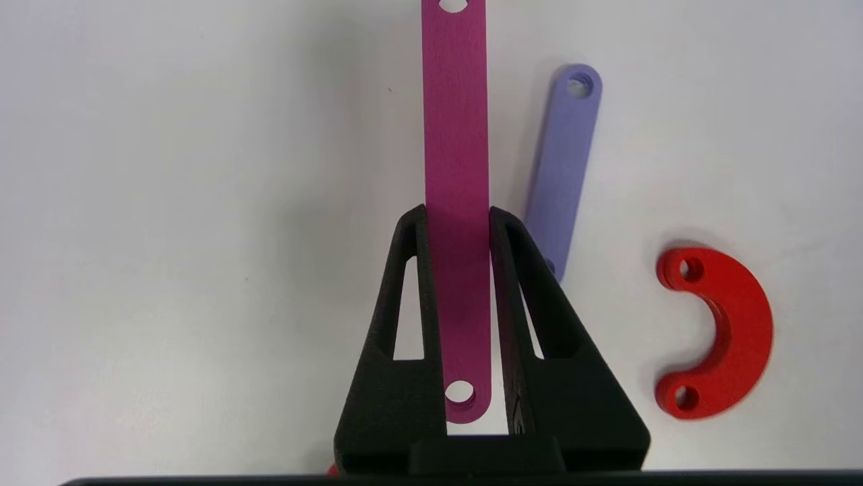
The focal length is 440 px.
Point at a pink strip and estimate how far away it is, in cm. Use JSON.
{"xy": [456, 135], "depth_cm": 11.5}
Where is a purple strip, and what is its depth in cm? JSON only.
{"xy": [565, 161], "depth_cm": 16.3}
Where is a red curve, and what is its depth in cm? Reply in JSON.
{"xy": [731, 334], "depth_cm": 16.8}
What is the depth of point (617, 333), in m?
0.171
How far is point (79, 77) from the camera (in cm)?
15.7
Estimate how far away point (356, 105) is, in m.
0.164
